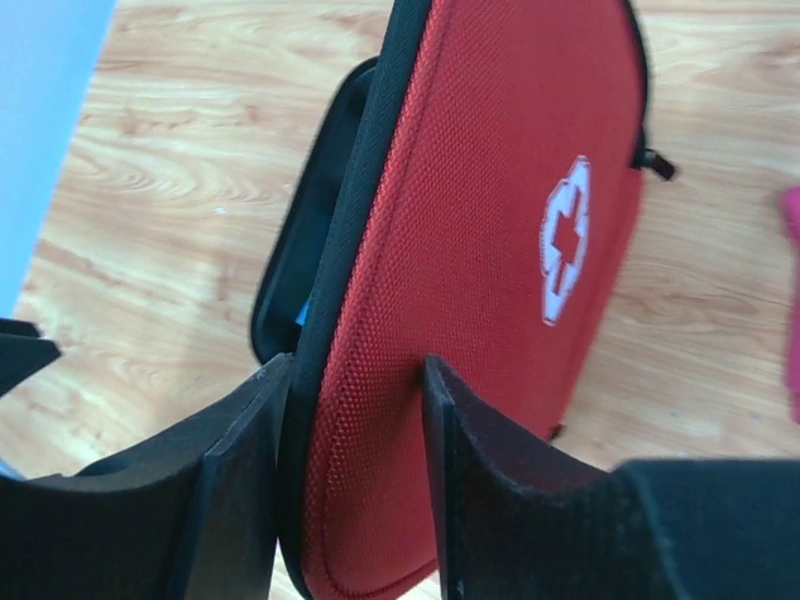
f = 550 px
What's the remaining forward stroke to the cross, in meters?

That'd be 0.078 m.

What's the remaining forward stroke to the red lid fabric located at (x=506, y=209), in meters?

That'd be 0.046 m.

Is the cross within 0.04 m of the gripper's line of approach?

No

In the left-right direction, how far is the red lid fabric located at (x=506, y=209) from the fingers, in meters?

Around 0.044 m right.

